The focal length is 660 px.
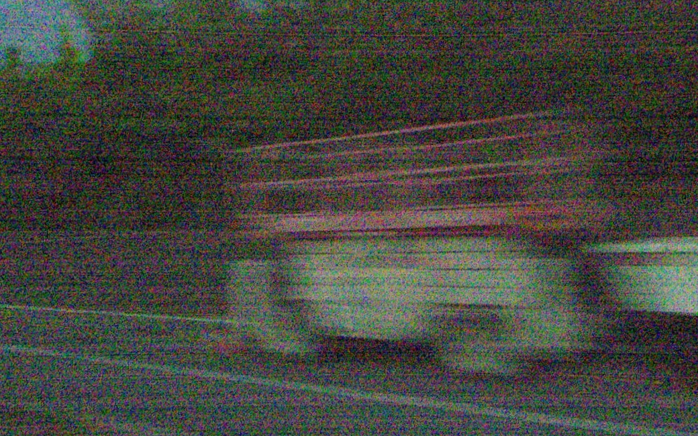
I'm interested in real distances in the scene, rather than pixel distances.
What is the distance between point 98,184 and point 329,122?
11.8 meters

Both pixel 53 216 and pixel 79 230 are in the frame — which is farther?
pixel 53 216

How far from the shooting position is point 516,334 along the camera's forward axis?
738 cm

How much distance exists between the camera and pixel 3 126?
30.7m

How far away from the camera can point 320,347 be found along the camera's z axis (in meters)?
9.08

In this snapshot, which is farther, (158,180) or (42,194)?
(42,194)

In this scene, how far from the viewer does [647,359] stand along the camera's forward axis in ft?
26.8

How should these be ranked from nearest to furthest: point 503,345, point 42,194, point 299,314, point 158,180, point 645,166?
point 503,345 < point 299,314 < point 645,166 < point 158,180 < point 42,194

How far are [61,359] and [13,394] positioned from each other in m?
2.53

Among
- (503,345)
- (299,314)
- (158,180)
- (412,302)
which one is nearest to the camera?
(503,345)

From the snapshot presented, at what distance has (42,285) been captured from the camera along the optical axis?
18.0 meters

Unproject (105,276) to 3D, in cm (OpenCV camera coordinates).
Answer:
(-585, 138, 1649)

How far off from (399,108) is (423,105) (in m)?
0.82

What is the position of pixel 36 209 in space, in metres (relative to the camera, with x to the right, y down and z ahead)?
(-10.13, -0.24, 22.56)

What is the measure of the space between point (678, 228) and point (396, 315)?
412cm

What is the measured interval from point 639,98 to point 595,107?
76cm

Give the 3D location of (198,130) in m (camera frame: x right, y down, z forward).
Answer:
(-4.89, -2.76, 22.39)

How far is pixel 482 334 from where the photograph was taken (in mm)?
7613

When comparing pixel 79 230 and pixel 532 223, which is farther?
pixel 79 230

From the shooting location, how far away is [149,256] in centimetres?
1557

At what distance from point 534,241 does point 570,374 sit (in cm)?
174

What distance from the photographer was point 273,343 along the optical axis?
9284mm

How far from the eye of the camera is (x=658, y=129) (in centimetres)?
1071
